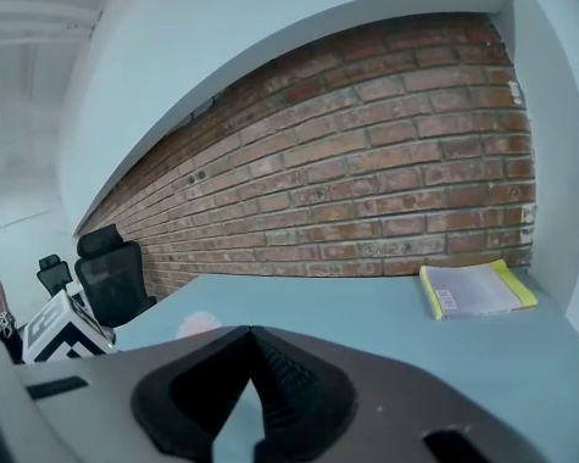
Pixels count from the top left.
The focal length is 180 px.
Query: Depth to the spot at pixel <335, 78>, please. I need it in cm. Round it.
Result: 41 centimetres
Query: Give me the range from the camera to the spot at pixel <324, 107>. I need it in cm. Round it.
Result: 45 centimetres
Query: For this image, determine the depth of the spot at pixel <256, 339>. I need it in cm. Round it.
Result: 9 centimetres
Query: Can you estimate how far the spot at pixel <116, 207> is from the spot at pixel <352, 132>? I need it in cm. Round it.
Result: 166 centimetres
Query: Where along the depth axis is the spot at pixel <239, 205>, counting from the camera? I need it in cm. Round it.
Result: 63 centimetres
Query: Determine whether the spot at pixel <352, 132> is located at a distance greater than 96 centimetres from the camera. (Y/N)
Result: N
